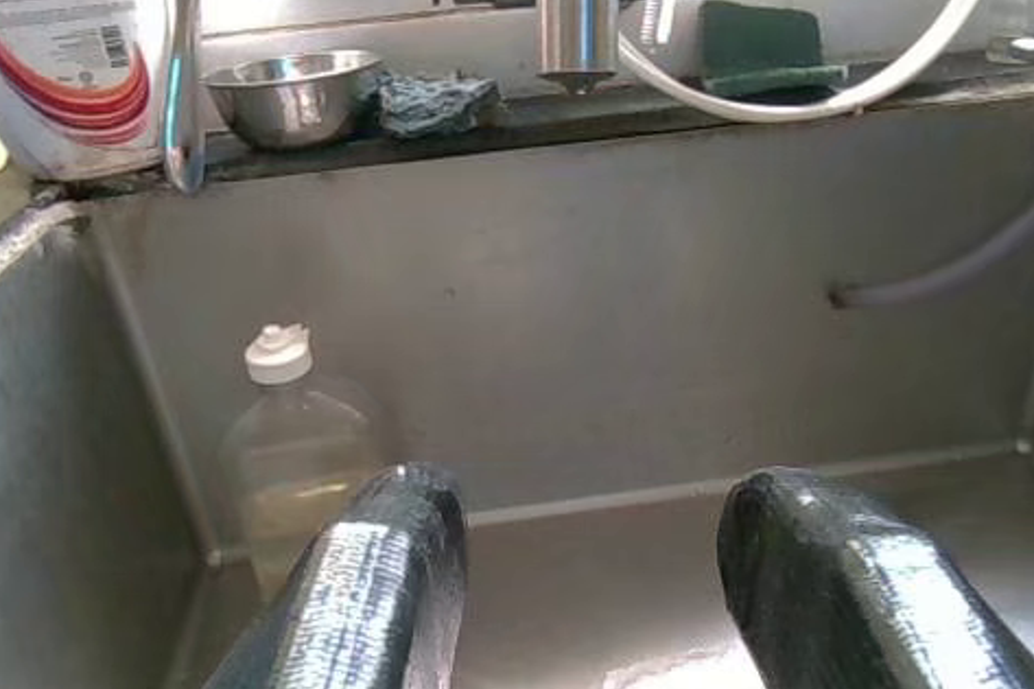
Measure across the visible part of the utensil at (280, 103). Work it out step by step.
Real size ≈ 7.4 cm
Endpoints: (221, 112), (377, 89)
Size in pixels = √((377 − 221)² + (112 − 89)²) = 158 px
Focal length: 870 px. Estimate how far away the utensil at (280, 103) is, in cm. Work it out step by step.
Depth = focal length × real size / size in pixels = 870 × 7.4 / 158 = 40.7 cm
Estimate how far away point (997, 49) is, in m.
0.466
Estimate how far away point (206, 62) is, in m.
0.435
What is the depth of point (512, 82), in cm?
45.2
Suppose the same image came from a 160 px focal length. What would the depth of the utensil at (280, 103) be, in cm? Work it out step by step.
Depth = focal length × real size / size in pixels = 160 × 7.4 / 158 = 7.5 cm
